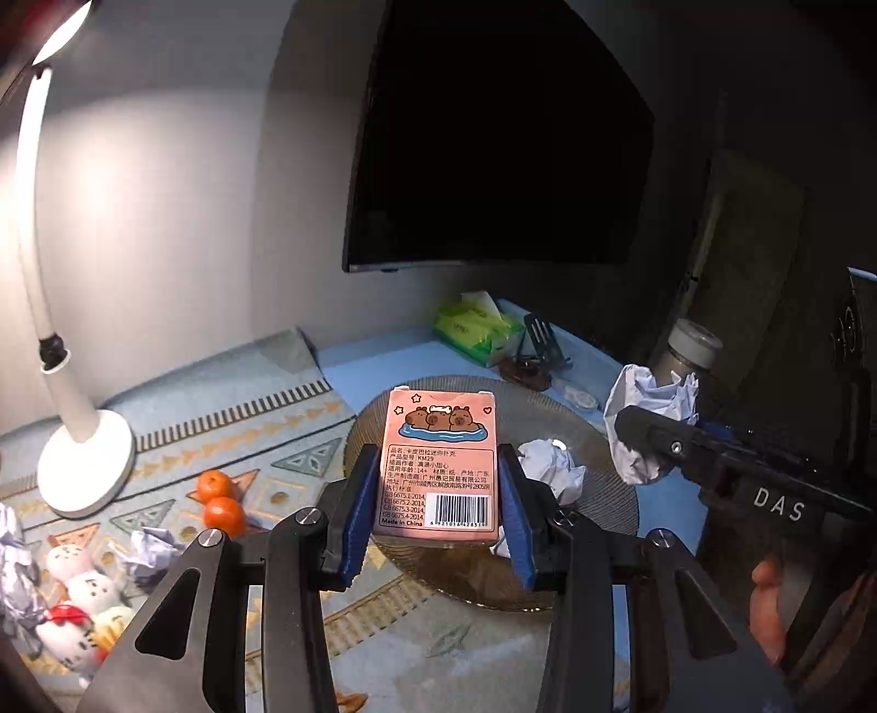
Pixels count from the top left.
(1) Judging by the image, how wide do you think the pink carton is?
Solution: 39 mm.
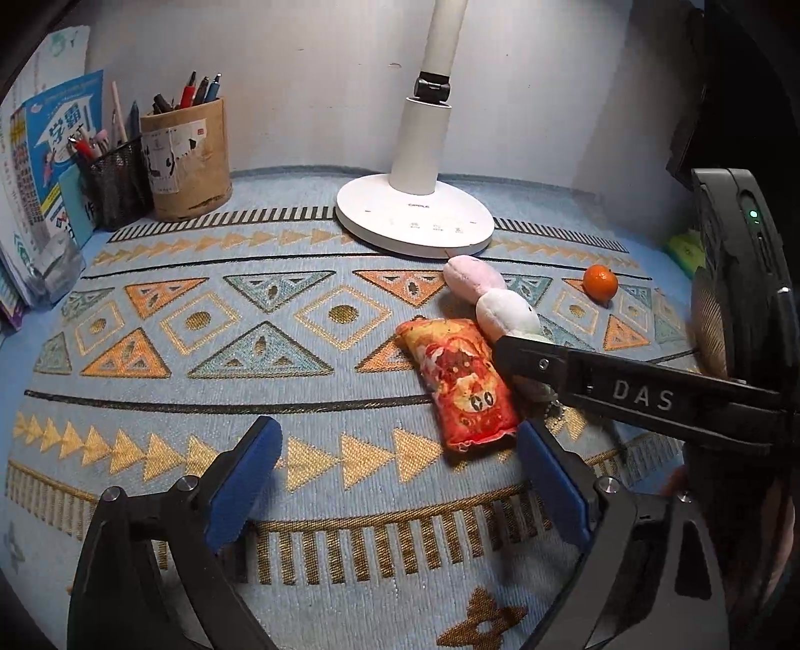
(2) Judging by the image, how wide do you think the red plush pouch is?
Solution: 35 mm.
